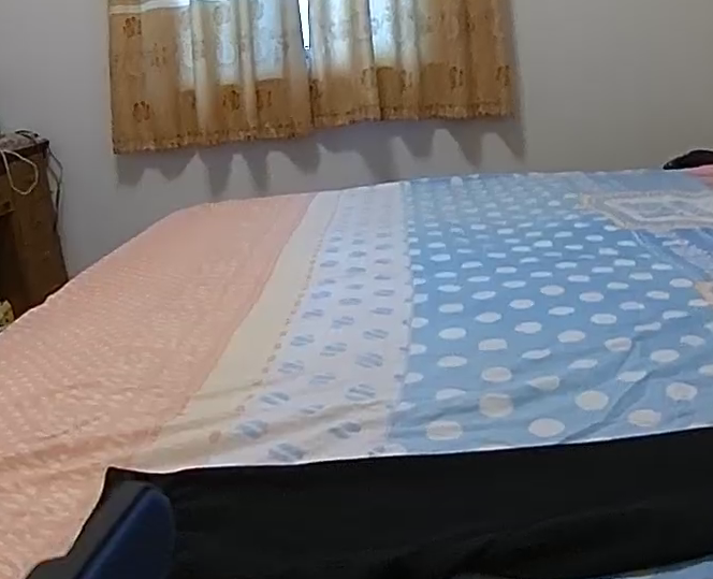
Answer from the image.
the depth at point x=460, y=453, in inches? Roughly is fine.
20 inches
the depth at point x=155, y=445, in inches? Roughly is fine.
23 inches
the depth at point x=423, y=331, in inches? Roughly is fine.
31 inches
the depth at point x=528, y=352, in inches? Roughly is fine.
27 inches
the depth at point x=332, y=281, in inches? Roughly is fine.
39 inches
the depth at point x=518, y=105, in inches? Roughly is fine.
93 inches
